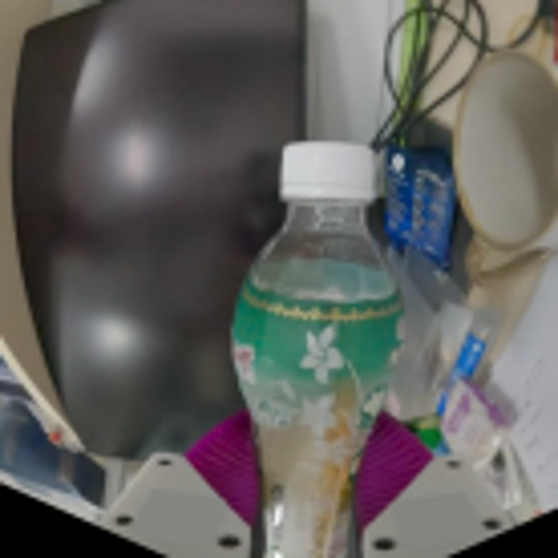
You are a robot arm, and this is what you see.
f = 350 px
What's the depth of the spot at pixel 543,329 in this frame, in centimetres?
19.1
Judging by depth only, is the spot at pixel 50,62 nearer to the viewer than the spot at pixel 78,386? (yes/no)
yes
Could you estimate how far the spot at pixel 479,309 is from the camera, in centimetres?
26.3
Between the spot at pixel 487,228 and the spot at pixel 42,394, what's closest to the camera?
spot at pixel 487,228
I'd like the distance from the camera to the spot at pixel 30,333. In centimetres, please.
34.0
